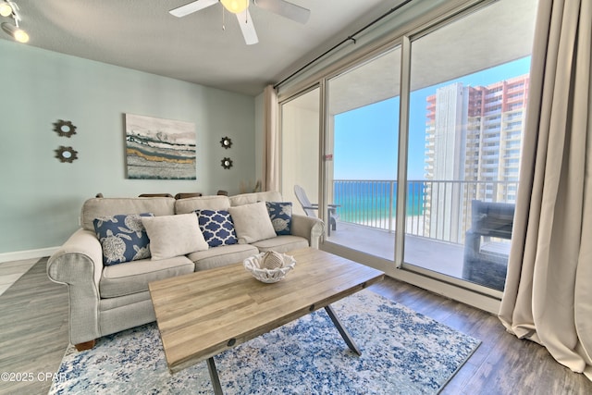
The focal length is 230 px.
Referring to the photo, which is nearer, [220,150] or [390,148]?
[390,148]

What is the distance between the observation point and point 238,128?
450 cm

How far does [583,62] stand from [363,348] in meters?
1.99

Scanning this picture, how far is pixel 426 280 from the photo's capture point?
7.04 ft

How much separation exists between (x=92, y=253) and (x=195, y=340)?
1081mm

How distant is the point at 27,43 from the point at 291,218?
3.84 metres

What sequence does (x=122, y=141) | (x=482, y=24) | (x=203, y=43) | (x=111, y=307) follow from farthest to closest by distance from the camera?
(x=122, y=141), (x=203, y=43), (x=482, y=24), (x=111, y=307)

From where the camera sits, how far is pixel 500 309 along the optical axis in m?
1.59

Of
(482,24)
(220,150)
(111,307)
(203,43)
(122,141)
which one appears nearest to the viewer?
(111,307)

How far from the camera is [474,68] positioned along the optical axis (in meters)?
2.58

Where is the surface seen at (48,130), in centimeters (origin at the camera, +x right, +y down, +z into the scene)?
(-319, -86, 300)

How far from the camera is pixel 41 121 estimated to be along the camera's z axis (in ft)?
9.71

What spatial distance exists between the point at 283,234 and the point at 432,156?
190cm

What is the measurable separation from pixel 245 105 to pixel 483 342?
465cm

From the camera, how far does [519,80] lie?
1.92 meters

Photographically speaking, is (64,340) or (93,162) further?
(93,162)

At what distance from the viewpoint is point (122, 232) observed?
1.78m

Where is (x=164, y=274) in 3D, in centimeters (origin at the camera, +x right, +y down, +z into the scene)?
(-92, 53, 162)

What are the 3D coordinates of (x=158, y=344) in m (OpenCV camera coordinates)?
(-0.84, 0.90, 1.42)

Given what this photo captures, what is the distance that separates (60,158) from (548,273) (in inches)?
198

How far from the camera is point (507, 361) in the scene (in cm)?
131

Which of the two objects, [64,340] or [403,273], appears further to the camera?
[403,273]

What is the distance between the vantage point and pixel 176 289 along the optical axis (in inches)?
47.8
